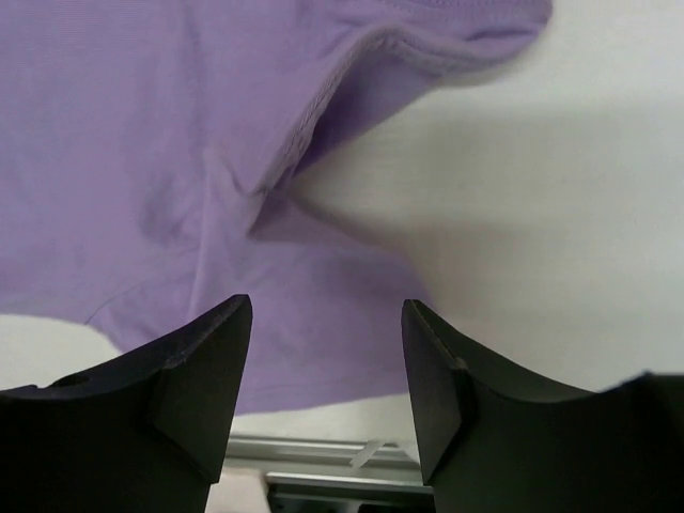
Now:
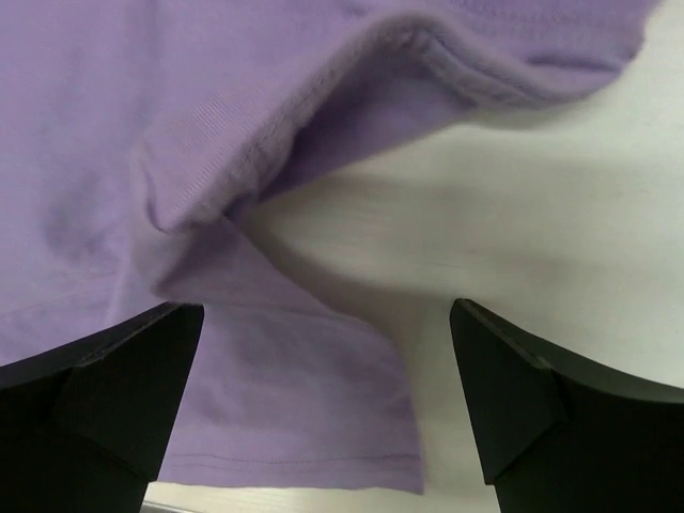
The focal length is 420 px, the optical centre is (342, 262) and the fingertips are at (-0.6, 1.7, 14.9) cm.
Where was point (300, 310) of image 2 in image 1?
[340, 254]
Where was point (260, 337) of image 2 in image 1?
[312, 280]
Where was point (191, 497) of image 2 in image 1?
[278, 423]
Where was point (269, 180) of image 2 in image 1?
[302, 155]
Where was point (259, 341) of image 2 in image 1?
[311, 284]
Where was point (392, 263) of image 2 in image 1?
[404, 203]
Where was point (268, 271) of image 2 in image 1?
[313, 226]
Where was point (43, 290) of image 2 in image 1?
[143, 272]
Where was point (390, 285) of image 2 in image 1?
[406, 221]
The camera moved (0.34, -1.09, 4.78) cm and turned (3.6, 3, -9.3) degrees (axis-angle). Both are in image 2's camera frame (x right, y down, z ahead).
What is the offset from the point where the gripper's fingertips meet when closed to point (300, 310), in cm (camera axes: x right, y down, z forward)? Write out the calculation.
Same point in image 1: (340, 254)
Lens distortion: small
Without the rotation = (340, 254) rotated by (-3.6, -3, 9.3) degrees = (317, 278)
Shift in y = 278 - 310 = -32 px
Pixels from centre = 278 - 262 = 16 px
Depth = (focal length * move down - pixels from centre * move ahead) / shift = (420 * (-1.09) - 16 * 4.78) / (-32) = (-457.8 - 76.48) / (-32) = -534.28 / (-32) = 16.7 cm
Right of the camera = (x - centre x) * depth / focal length = (300 - 342) * 16.7 / 420 = -1.7 cm
Down from the camera = (y - centre y) * depth / focal length = (310 - 262) * 16.7 / 420 = 1.9 cm
Offset = (right, down, depth) - fingertips = (-1.7, 1.9, 16.7) - (-0.6, 1.7, 14.9) = (-1.1, 0.2, 1.8) cm
Between the fingers? maybe
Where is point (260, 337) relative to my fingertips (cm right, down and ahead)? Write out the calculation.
Same point in image 1: (312, 280)
Lens distortion: small
Without the rotation = (312, 280) rotated by (-3.6, -3, 9.3) degrees = (285, 300)
Shift in y = 300 - 337 = -37 px
Pixels from centre = 300 - 262 = 38 px
Depth = (focal length * move down - pixels from centre * move ahead) / shift = (420 * (-1.09) - 38 * 4.78) / (-37) = (-457.8 - 181.64) / (-37) = -639.44 / (-37) = 17.3 cm
Right of the camera = (x - centre x) * depth / focal length = (260 - 342) * 17.3 / 420 = -3.4 cm
Down from the camera = (y - centre y) * depth / focal length = (337 - 262) * 17.3 / 420 = 3.1 cm
Offset = (right, down, depth) - fingertips = (-3.4, 3.1, 17.3) - (-0.6, 1.7, 14.9) = (-2.8, 1.4, 2.4) cm
Between the fingers? no
